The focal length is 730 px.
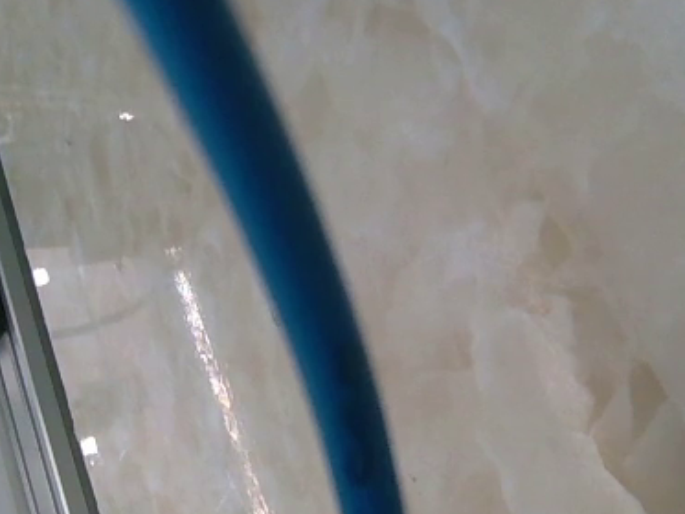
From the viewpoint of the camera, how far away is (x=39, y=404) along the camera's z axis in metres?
0.391

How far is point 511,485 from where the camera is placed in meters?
0.163

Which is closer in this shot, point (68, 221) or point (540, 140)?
point (540, 140)

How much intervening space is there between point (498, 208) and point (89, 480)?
11.43 inches

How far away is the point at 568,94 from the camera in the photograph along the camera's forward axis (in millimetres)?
149

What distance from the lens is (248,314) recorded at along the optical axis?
0.239 m

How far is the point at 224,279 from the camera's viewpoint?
0.814 ft

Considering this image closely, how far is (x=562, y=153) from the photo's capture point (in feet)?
0.493

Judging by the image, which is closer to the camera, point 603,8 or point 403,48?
point 603,8

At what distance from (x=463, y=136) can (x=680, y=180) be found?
0.054 m

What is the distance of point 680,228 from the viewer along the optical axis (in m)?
0.132

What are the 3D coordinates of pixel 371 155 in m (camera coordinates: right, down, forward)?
(0.008, -0.027, 0.193)

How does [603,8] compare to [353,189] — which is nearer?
[603,8]

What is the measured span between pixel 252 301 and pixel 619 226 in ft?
0.424

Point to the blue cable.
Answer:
(307, 340)

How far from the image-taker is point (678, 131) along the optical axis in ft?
0.432

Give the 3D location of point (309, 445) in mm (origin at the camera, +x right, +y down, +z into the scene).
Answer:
(-10, 58, 220)

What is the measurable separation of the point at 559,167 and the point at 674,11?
3.7 centimetres
